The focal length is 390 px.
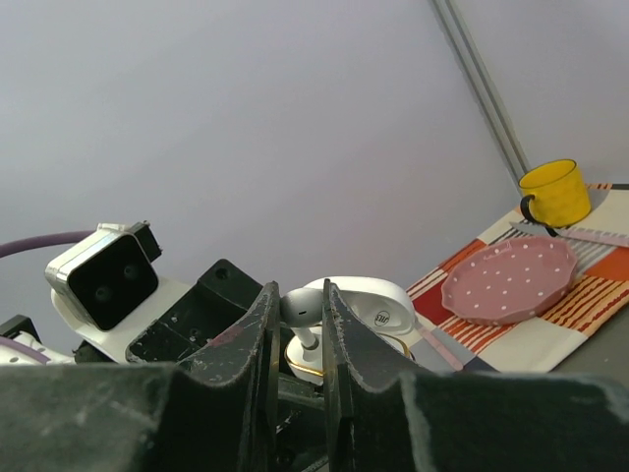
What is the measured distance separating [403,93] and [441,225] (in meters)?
0.27

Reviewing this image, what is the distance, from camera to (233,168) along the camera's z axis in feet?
2.14

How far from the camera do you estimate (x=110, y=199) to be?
0.60m

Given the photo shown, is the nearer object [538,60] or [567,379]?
[567,379]

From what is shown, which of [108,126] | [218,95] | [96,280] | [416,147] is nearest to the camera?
[96,280]

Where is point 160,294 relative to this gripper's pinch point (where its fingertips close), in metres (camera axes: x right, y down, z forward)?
(-0.085, 0.012, 0.073)

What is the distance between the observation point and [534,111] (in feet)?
2.37

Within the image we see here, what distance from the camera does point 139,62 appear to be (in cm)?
59.4

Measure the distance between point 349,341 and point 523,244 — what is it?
24.92 inches

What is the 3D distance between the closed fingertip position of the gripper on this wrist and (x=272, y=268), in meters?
0.55

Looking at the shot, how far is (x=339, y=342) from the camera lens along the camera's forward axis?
0.09 m

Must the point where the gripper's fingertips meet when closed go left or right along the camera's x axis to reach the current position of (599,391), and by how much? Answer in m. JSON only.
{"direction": "right", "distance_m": 0.029}

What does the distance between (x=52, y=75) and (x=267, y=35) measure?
1.100 ft

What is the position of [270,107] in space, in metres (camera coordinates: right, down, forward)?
(-0.075, -0.226, 0.661)

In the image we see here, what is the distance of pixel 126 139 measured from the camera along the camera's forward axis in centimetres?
60.0

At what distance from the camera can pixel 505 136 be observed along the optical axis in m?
0.79

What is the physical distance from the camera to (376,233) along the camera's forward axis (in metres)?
0.74

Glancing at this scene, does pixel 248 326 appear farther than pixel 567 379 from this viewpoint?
Yes

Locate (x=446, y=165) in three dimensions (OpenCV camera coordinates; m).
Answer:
(0.267, -0.148, 0.774)

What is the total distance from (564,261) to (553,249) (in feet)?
0.13

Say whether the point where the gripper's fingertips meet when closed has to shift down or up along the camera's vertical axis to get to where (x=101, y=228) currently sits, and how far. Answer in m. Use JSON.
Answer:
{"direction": "up", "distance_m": 0.026}

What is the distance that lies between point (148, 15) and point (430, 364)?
2.201 feet

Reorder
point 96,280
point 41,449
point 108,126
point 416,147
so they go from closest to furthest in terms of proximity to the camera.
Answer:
point 41,449 < point 96,280 < point 108,126 < point 416,147

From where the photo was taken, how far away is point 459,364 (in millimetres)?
499

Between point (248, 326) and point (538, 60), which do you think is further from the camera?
point (538, 60)

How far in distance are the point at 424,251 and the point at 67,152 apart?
647 mm

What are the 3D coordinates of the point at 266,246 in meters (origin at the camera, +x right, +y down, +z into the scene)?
(-0.084, 0.012, 0.683)
